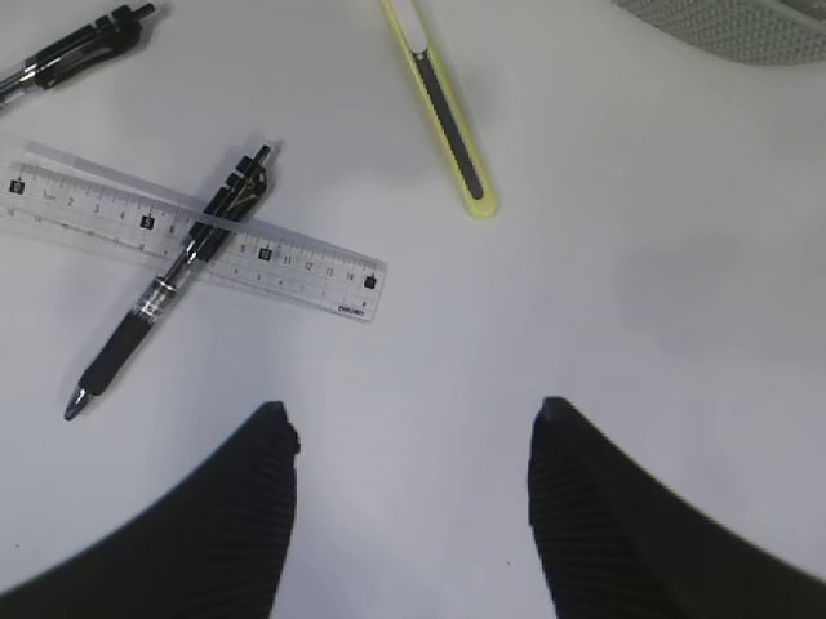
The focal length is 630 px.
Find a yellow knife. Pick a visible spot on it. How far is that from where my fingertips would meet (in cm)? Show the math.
Where the fingertips would meet: pixel (409, 418), depth ≈ 12.1 cm
Yellow knife: pixel (445, 116), depth ≈ 29.3 cm
Forward = object depth − fingertip depth = 29.3 − 12.1 = 17.2 cm
Right of the fingertips ≈ 1.5 cm
Down from the fingertips ≈ -10.4 cm
Total distance = √(forward² + right² + down²) = √(17.2² + 1.5² + (-10.4)²) = 20.2 cm
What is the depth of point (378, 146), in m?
0.30
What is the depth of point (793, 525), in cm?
33.6
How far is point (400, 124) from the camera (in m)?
0.30
